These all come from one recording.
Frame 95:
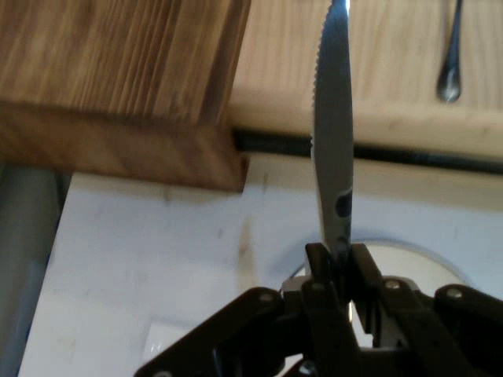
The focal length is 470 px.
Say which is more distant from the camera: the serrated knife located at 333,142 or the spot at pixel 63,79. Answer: the spot at pixel 63,79
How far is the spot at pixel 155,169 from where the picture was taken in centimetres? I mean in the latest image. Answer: ~43.8cm
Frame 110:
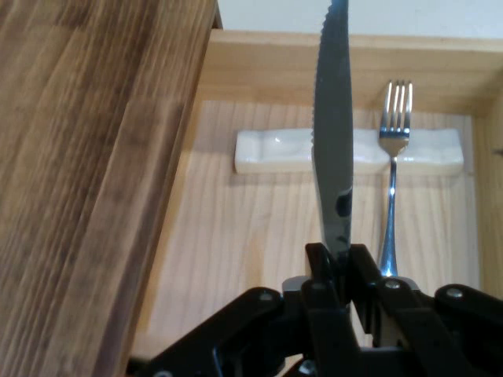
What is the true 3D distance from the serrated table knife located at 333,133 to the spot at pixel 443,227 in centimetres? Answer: ~32.0cm
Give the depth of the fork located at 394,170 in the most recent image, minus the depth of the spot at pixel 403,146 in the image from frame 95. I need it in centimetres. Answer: 7.2cm
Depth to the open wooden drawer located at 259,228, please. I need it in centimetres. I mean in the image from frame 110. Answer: ~44.8cm
